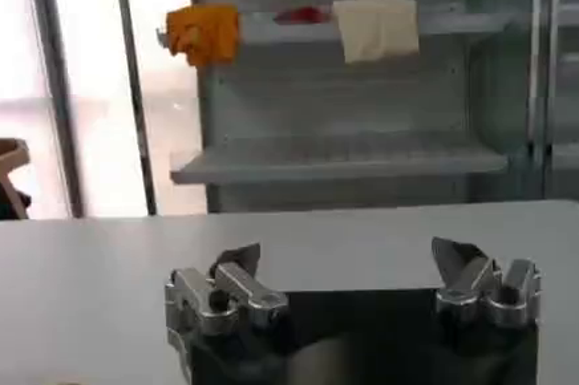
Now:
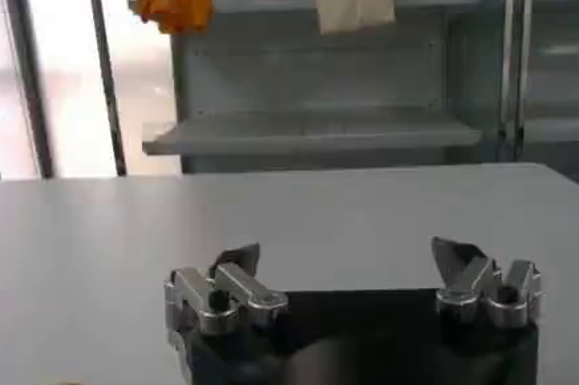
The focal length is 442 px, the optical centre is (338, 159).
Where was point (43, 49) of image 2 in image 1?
[74, 79]
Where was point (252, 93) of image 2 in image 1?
[276, 120]
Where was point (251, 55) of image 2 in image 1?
[275, 82]
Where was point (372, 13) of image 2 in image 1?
[396, 43]
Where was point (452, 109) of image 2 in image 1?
[476, 133]
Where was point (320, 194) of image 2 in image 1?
[356, 234]
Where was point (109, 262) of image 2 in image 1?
[155, 310]
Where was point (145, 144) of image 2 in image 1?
[172, 172]
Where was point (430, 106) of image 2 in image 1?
[454, 131]
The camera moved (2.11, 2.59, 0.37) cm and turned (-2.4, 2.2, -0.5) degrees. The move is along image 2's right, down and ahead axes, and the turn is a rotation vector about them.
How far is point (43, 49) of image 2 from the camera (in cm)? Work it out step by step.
Match in image 1: (74, 79)
Lens distortion: small
Corrected for the turn = (74, 79) rotated by (2.4, -2.2, 0.5) degrees = (49, 55)
Parallax in x = 49 - 43 = 6 px, too small to triangulate
Depth ~ 171.6 cm
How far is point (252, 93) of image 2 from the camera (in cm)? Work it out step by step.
Match in image 1: (276, 120)
Lens distortion: small
Corrected for the turn = (276, 120) rotated by (2.4, -2.2, 0.5) degrees = (259, 100)
Parallax in x = 259 - 252 = 7 px, too small to triangulate
Depth ~ 150.8 cm
